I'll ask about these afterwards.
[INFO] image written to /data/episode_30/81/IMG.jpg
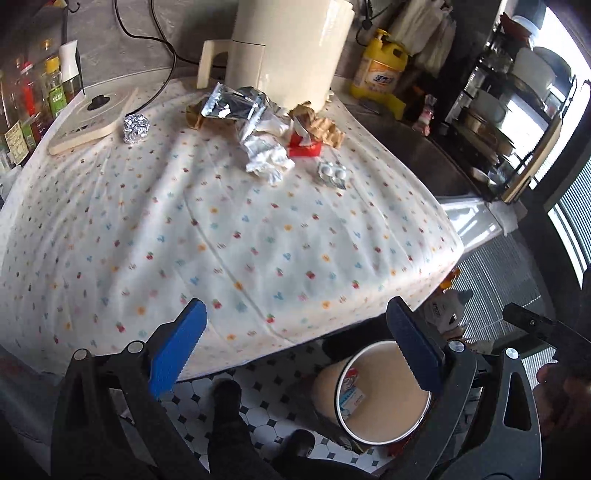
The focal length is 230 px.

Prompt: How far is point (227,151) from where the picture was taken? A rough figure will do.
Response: 29 cm

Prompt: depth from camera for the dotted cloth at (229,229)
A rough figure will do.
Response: 22 cm

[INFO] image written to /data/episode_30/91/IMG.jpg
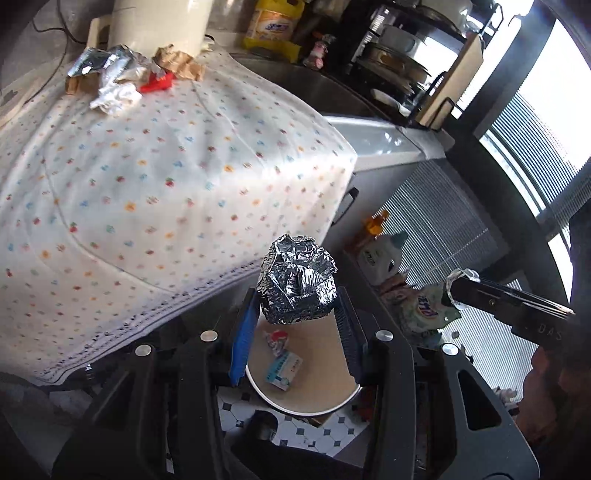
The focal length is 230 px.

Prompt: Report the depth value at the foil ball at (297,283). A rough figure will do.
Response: 11 cm

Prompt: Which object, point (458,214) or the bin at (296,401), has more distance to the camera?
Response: point (458,214)

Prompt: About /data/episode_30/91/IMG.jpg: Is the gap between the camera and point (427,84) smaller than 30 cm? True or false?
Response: false

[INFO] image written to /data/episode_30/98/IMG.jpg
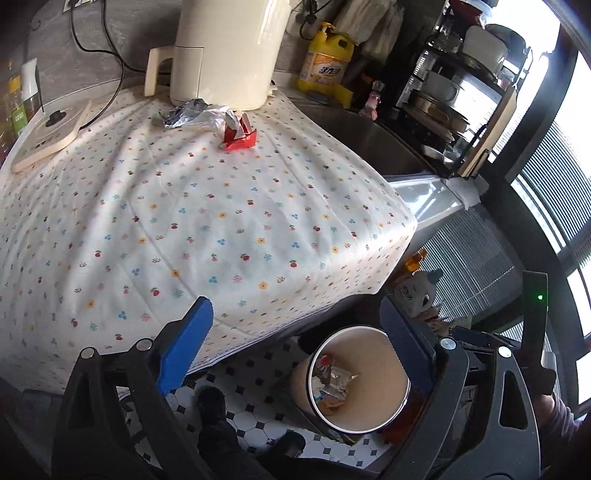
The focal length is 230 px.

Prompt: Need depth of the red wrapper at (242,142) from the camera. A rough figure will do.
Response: 30 cm

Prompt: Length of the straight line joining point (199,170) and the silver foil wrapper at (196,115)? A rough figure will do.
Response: 12 cm

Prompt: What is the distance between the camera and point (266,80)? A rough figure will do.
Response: 37 cm

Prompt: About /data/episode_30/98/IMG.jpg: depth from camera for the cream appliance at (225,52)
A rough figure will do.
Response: 28 cm

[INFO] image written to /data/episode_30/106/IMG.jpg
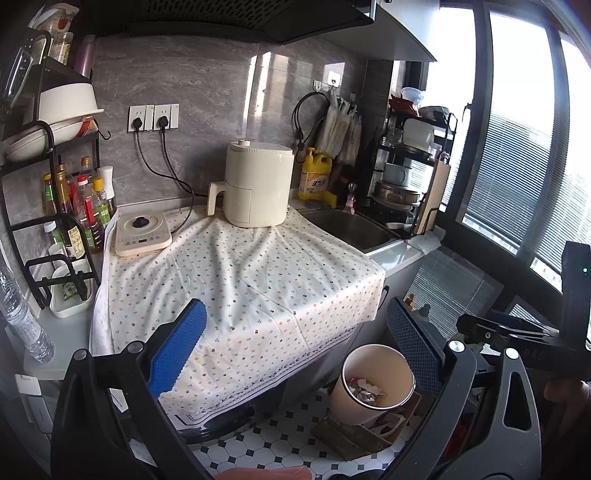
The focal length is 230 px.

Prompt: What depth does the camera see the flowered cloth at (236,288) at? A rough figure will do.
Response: 48 cm

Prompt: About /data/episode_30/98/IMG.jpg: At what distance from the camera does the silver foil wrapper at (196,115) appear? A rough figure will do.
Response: 30 cm

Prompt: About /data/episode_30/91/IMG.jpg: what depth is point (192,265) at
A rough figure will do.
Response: 24 cm

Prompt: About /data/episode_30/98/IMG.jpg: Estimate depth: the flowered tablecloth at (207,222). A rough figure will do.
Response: 22 cm

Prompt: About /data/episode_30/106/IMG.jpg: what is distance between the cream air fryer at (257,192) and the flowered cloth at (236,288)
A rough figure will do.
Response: 31 cm

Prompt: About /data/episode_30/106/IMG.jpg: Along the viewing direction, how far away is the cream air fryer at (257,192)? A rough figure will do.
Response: 67 cm

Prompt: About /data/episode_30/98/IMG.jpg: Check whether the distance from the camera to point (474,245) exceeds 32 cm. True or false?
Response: true

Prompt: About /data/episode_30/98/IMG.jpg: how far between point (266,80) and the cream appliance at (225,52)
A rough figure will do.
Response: 11 cm

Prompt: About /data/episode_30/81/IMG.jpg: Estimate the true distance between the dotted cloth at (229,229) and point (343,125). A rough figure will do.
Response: 33 cm

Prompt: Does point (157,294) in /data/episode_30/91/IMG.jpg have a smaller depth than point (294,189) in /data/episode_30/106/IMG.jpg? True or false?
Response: true

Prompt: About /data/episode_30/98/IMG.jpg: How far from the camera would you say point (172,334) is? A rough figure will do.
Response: 7 cm

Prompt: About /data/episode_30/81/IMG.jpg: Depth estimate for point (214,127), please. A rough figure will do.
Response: 32 cm

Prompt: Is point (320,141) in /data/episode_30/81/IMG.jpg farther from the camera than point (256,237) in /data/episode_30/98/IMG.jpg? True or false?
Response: true

